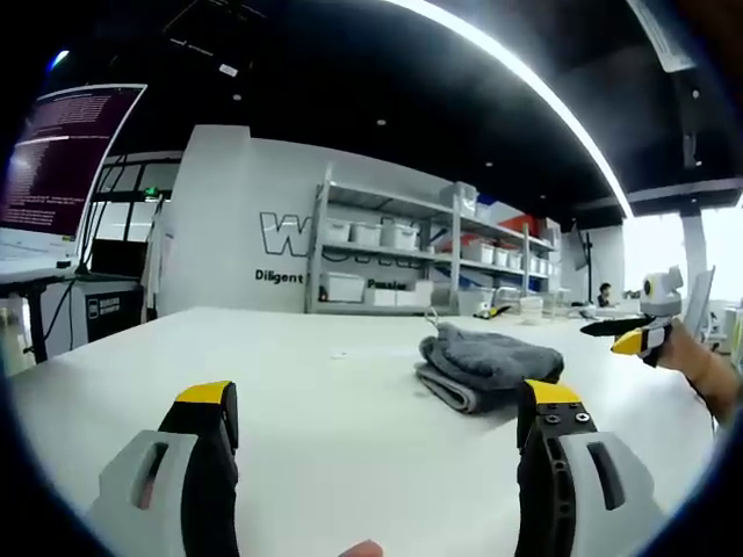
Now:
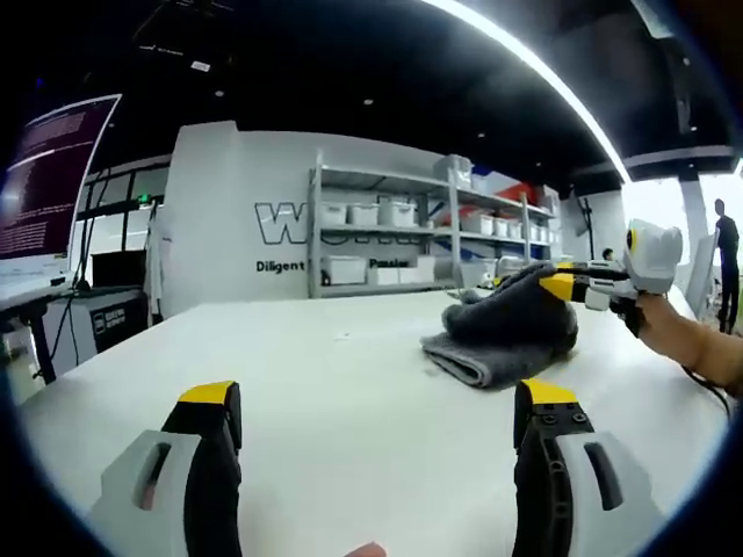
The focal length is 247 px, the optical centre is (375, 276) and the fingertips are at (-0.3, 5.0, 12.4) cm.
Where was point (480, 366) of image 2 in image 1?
[467, 392]
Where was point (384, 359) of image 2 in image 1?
[378, 378]
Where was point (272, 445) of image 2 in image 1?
[266, 451]
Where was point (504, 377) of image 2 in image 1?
[488, 405]
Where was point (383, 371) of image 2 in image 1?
[376, 390]
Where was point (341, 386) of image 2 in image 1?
[335, 400]
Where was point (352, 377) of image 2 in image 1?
[346, 392]
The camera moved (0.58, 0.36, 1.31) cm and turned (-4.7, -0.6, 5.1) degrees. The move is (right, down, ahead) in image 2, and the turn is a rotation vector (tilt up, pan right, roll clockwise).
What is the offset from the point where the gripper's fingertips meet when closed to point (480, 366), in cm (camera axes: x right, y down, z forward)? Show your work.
In image 1: (467, 392)
Lens distortion: too large to triangulate
Estimated depth ≈ 23.4 cm
Right of the camera ≈ 11.1 cm
Down from the camera ≈ 9.5 cm
From the fingertips = (right, down, depth) − fingertips = (11.1, 9.5, 23.4) − (-0.3, 5.0, 12.4) = (11.4, 4.5, 11.0) cm
Between the fingers? no
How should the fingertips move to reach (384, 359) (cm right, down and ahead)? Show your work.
In image 1: (378, 378)
Lens distortion: small
With the camera's turn undone = (378, 378) rotated by (4.7, 0.6, -5.1) degrees = (388, 354)
Shift in y = 354 − 359 = -5 px, too small to triangulate
Estimated depth ≈ 33.9 cm
Right of the camera ≈ 1.3 cm
Down from the camera ≈ 11.8 cm
From the fingertips = (right, down, depth) − fingertips = (1.3, 11.8, 33.9) − (-0.3, 5.0, 12.4) = (1.6, 6.8, 21.5) cm
Between the fingers? no
